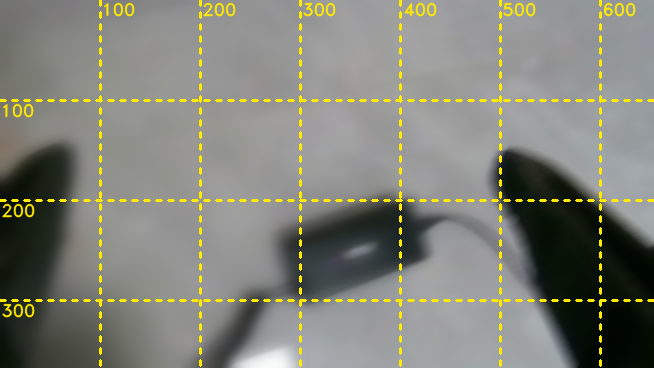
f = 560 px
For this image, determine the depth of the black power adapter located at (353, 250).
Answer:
Approximately 86.2 centimeters
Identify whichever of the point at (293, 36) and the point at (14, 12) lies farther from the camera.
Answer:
The point at (293, 36)
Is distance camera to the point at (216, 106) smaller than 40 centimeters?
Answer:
No
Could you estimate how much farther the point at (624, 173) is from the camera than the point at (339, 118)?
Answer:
Approximately 20.0 centimeters
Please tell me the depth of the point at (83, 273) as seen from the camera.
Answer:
Approximately 75.1 centimeters
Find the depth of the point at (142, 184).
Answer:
Approximately 79.6 centimeters
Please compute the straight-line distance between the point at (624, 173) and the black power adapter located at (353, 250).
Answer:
Approximately 57.5 centimeters
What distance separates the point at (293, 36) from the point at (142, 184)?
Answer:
Approximately 33.9 centimeters
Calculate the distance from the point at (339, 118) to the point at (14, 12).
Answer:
Approximately 52.1 centimeters
